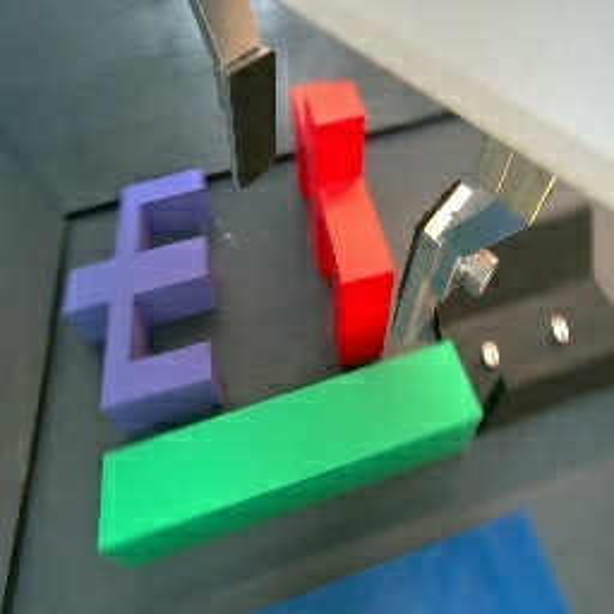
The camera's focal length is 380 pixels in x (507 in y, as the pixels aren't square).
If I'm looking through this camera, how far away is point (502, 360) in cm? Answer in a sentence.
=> Along the camera's viewing axis, point (502, 360) is 24.1 centimeters out.
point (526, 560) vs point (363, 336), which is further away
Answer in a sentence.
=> Comparing point (363, 336) and point (526, 560), the more distant object is point (363, 336).
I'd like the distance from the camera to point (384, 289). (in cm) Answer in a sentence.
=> In camera coordinates, point (384, 289) has a depth of 21.1 centimeters.
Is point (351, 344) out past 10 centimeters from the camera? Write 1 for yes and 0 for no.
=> 1
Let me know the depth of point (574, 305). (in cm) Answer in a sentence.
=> In this image, the depth of point (574, 305) is roughly 25.5 centimeters.
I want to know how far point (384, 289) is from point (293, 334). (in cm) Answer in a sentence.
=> Taking depth into account, point (384, 289) and point (293, 334) are 8.1 centimeters apart.
